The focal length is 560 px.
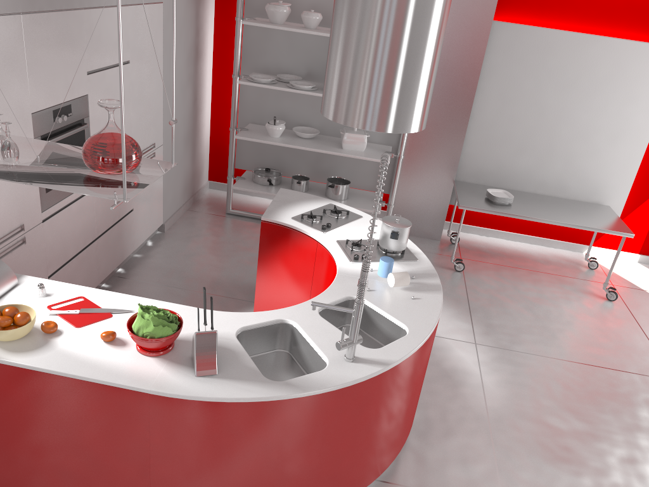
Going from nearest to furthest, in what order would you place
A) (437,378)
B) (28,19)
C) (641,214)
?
1. (28,19)
2. (437,378)
3. (641,214)

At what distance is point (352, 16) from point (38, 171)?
1758 mm

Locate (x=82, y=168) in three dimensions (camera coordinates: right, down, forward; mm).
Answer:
(-922, -283, 2138)

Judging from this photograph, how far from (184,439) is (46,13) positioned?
2387mm

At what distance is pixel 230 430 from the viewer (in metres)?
2.27

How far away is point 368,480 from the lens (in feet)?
9.35

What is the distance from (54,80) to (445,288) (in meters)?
3.48

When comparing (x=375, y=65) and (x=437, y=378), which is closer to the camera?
(x=375, y=65)

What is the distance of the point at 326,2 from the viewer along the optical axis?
523 centimetres

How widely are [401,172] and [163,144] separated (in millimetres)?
2340

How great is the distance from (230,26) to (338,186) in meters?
2.00

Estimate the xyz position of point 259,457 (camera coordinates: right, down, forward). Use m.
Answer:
(-0.27, 0.90, 2.37)

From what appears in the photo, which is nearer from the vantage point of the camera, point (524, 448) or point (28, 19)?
point (28, 19)

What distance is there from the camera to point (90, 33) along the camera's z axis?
3.53 meters

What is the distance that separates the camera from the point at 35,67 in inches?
120

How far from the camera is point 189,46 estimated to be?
521cm

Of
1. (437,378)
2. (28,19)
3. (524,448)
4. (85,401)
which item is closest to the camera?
(85,401)

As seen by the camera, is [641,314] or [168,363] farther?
[641,314]

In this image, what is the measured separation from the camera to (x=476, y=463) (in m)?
3.23

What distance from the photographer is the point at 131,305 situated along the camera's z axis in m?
2.67

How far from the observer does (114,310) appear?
261 cm

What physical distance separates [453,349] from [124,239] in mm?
2732

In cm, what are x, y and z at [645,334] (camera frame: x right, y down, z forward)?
(273, 77, 477)
